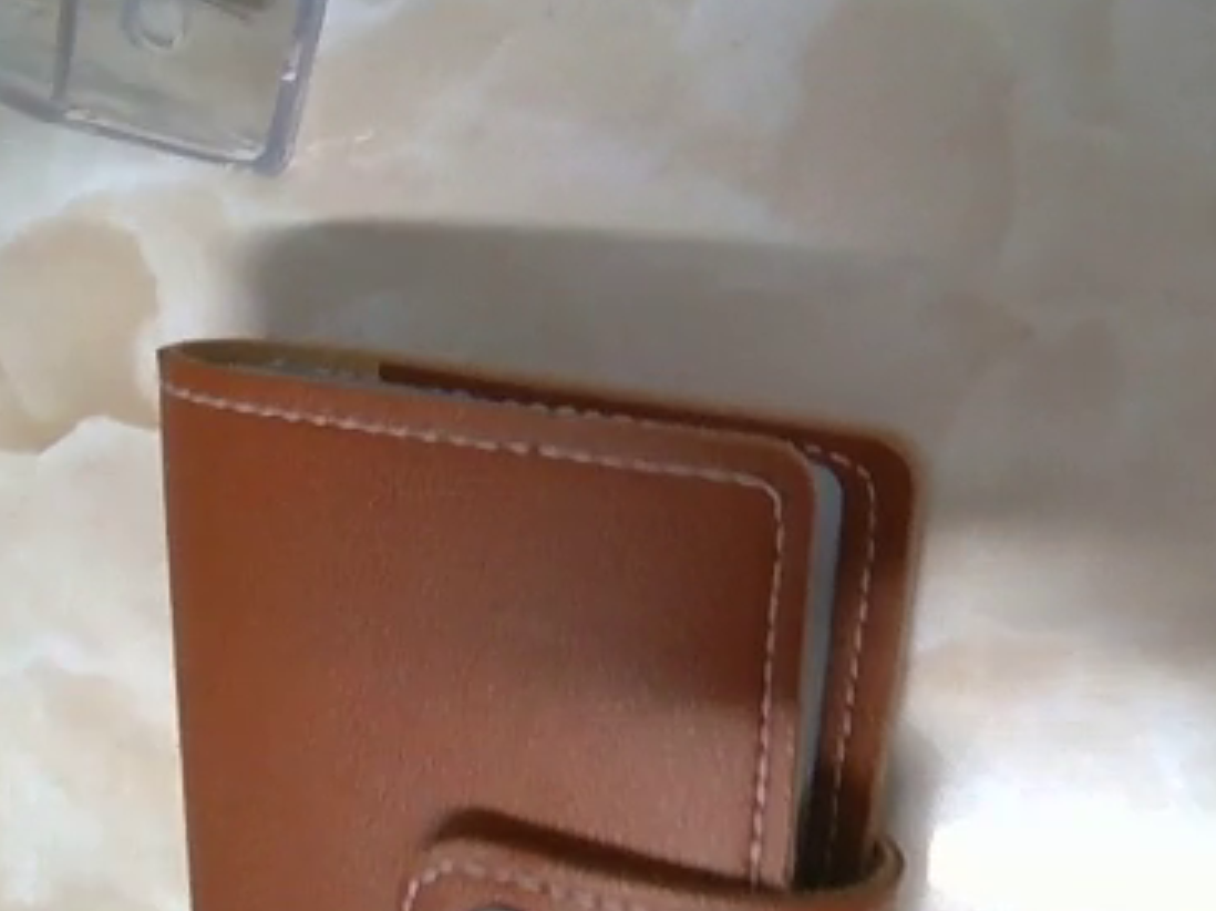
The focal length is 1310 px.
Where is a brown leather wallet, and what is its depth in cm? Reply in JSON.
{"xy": [490, 616], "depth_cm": 12.0}
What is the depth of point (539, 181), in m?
0.129
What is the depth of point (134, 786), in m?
0.172
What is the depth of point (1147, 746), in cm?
12.2
